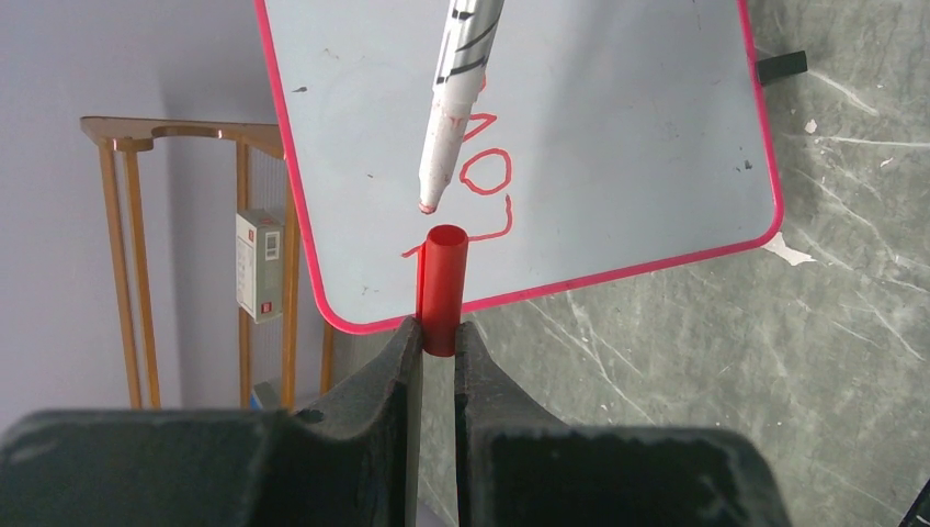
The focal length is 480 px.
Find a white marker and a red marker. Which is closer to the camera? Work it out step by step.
White marker: at (469, 32), depth: about 9.1 cm
Red marker: at (443, 251), depth: about 12.0 cm
Compare the depths: 9.1 < 12.0
Closer to the camera: white marker
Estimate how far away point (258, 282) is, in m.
0.522
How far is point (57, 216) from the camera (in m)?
0.503
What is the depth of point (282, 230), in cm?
51.4
